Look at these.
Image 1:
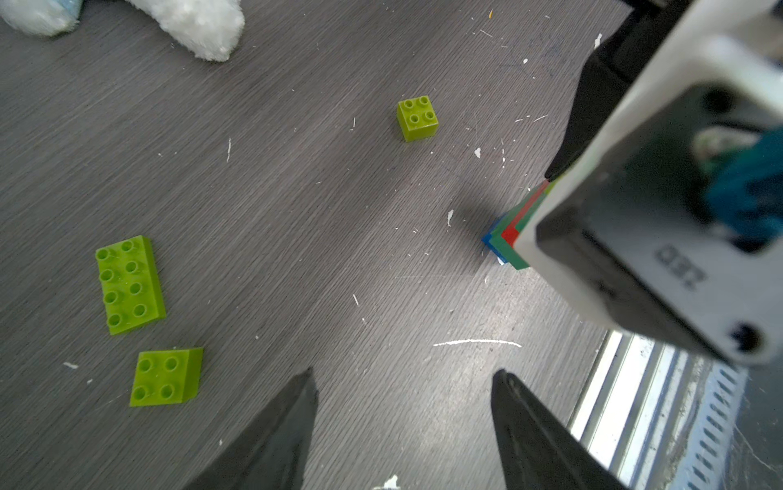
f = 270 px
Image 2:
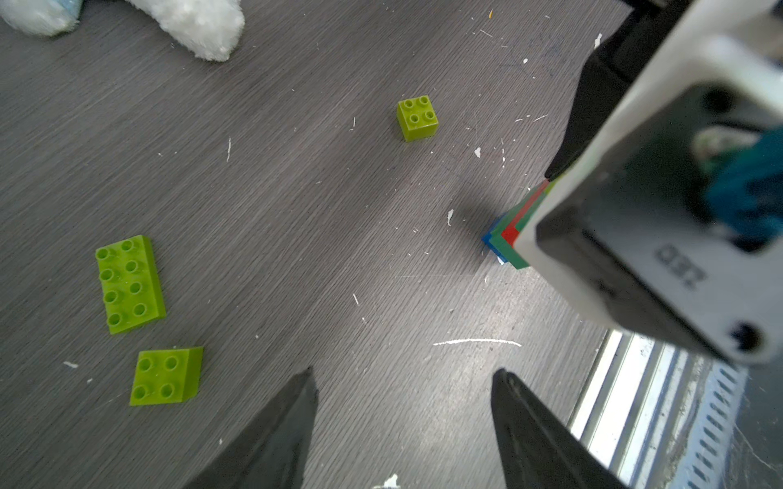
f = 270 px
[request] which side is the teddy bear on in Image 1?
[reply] left
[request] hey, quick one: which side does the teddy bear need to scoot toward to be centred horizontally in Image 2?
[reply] right
